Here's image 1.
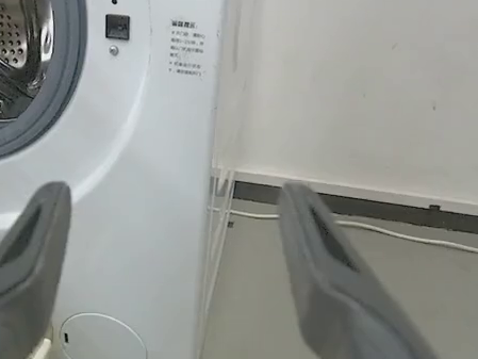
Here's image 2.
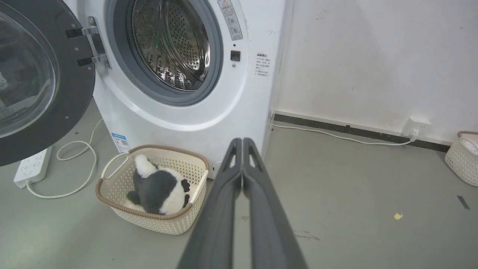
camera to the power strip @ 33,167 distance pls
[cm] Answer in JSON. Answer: {"result_cm": 71.4}
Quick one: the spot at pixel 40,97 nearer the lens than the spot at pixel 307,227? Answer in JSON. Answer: {"result": true}
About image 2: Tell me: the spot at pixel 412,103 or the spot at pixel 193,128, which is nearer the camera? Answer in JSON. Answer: {"result": "spot at pixel 193,128"}
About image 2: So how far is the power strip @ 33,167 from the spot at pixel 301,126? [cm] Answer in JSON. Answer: {"result_cm": 125.6}
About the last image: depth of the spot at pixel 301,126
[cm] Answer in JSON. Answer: {"result_cm": 103.9}
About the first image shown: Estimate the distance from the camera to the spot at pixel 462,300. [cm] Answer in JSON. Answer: {"result_cm": 94.1}
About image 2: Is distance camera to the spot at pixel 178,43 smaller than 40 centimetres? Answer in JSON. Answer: {"result": false}
